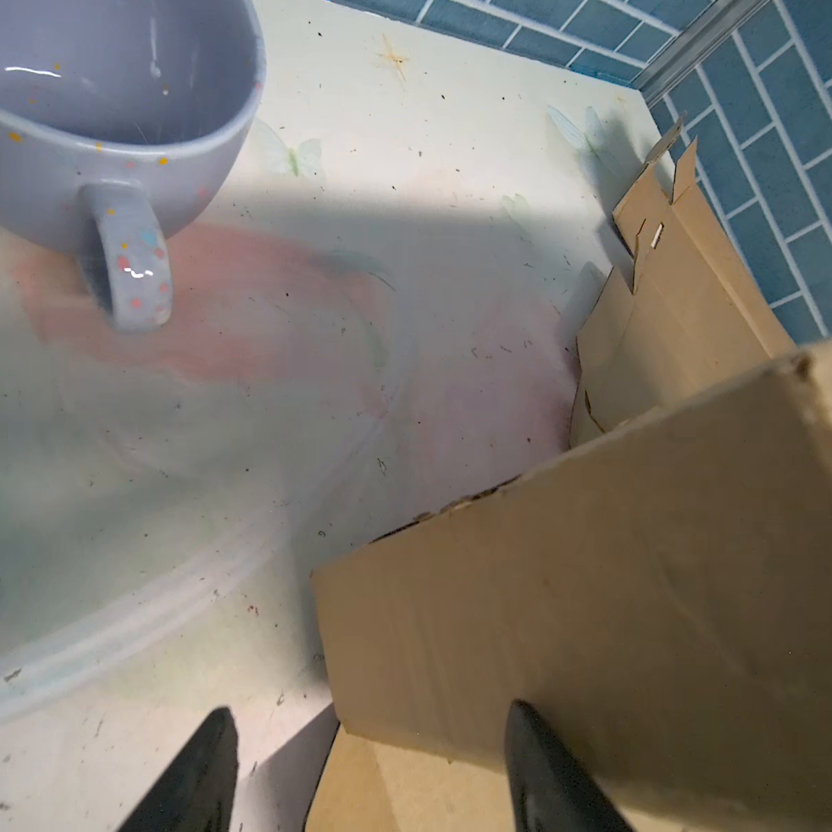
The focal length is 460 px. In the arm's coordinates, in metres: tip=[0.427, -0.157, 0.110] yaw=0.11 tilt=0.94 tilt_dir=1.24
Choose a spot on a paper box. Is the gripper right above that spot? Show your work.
Paper box: at (739, 587)
Where the gripper would land: (226, 687)
Offset right in the picture: about 0.019 m
Offset up in the picture: about 0.020 m
Picture right, in the arm's axes = (cos(yaw), sin(yaw)) = (cos(0.11), sin(0.11)) = (0.994, 0.110)
Picture up, in the arm's axes = (-sin(yaw), cos(yaw)) = (-0.110, 0.994)
Move = offset right * picture right + offset up * picture up = 0.019 * (0.994, 0.110) + 0.020 * (-0.110, 0.994) = (0.017, 0.022) m
Target = tip + move = (0.427, -0.157) + (0.017, 0.022) = (0.444, -0.135) m
Length of the move = sqrt(0.017^2 + 0.022^2) = 0.028 m
Lined up (within 0.02 m)? 0.028 >= 0.02, so no
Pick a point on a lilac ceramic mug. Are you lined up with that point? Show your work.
Lilac ceramic mug: at (124, 76)
Where the gripper would land: (226, 687)
Offset right in the picture: about -0.072 m
Offset up in the picture: about 0.219 m
Picture right, in the arm's axes = (cos(yaw), sin(yaw)) = (cos(0.11), sin(0.11)) = (0.994, 0.110)
Picture up, in the arm's axes = (-sin(yaw), cos(yaw)) = (-0.110, 0.994)
Move = offset right * picture right + offset up * picture up = -0.072 * (0.994, 0.110) + 0.219 * (-0.110, 0.994) = (-0.096, 0.210) m
Target = tip + move = (0.427, -0.157) + (-0.096, 0.210) = (0.331, 0.053) m
Length of the move = sqrt((-0.096)^2 + 0.210^2) = 0.231 m
Lined up (within 0.02 m)? 0.231 >= 0.02, so no
